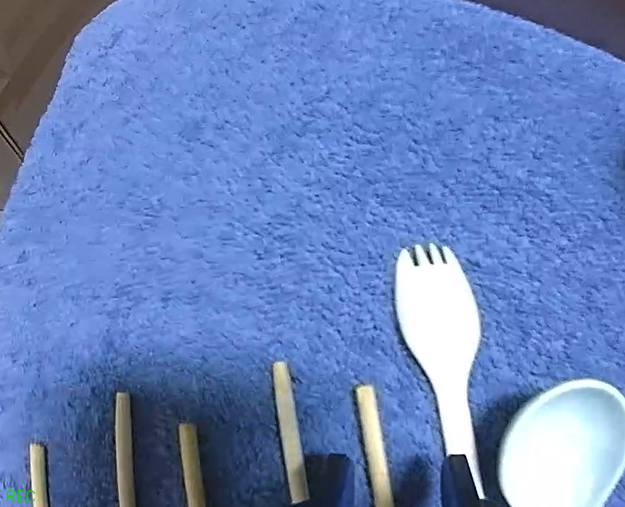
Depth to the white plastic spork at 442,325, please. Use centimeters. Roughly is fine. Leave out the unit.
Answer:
14
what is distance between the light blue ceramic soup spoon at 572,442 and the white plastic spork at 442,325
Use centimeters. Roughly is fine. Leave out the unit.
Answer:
6
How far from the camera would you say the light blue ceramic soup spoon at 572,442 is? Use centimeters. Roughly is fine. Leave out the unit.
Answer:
11
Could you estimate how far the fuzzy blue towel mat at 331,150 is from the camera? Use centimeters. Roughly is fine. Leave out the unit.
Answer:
17
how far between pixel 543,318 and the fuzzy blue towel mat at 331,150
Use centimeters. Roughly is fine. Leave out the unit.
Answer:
10
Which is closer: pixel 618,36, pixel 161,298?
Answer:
pixel 161,298
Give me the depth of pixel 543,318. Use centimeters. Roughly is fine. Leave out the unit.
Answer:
14
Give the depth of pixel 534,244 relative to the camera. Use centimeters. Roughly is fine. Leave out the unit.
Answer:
16
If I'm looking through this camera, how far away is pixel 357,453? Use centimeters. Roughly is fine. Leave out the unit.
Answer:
13
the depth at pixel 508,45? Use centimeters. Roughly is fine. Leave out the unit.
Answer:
20
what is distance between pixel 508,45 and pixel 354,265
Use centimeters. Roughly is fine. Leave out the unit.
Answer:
15
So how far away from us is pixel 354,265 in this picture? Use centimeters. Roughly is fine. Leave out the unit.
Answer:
15
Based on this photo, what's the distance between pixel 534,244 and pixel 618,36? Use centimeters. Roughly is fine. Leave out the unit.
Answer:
17
